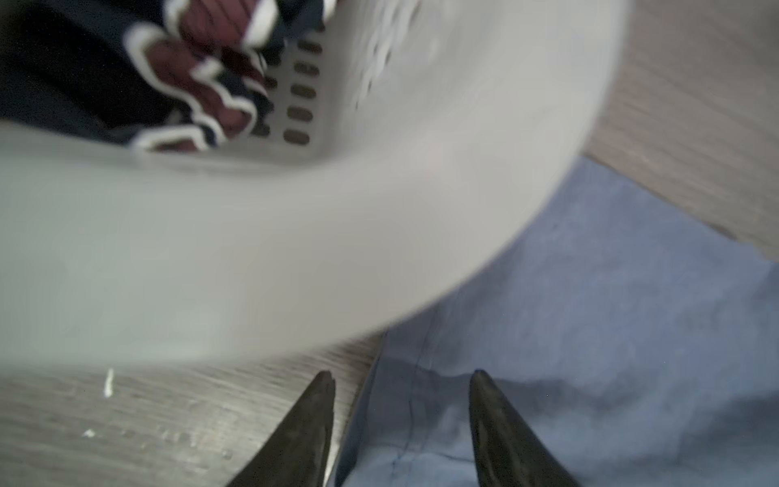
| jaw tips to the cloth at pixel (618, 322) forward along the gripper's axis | 0.05 m |
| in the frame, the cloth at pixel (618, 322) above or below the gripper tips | above |
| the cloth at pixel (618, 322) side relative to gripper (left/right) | right |
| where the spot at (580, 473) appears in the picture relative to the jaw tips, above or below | below |
